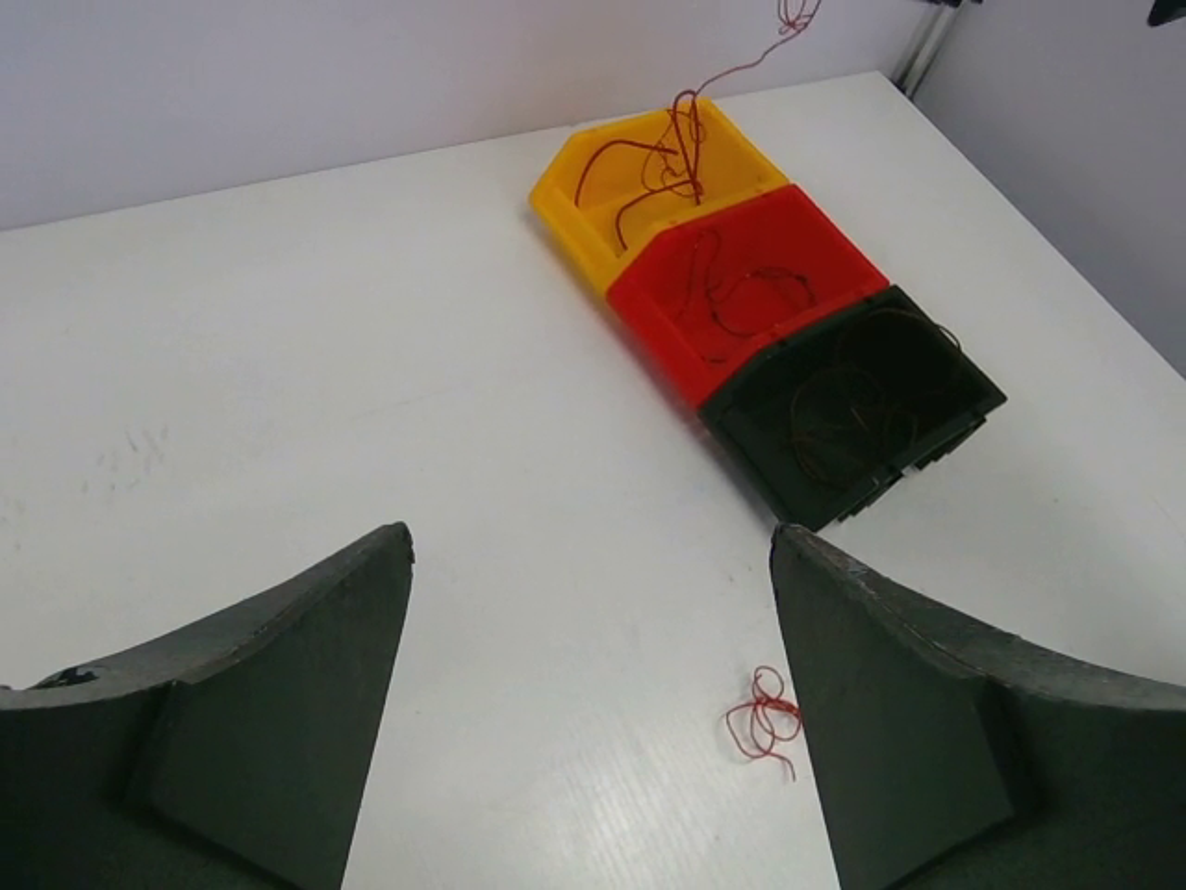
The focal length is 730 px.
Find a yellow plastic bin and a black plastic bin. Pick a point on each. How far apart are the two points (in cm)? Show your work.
Yellow plastic bin: pixel (603, 236), depth ≈ 62.6 cm
Black plastic bin: pixel (871, 394), depth ≈ 58.5 cm
Gap across the image ≈ 25.7 cm
Depth gap = 62.6 - 58.5 = 4.1 cm
Total distance = √(gap across the image² + depth gap²) = √(25.7² + 4.1²) = 26.0 cm
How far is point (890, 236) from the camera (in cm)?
69.5
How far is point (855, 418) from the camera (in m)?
0.57
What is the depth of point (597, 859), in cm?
39.9
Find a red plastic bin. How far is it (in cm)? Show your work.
Position in the image: (734, 279)
Edges: (642, 343), (831, 223)
Apparent size = √((831 - 642)² + (343 - 223)²) = 224 px
True size ≈ 18.2 cm
Depth = focal length · true size / apparent size = 730 · 18.2 / 224 = 59.3 cm
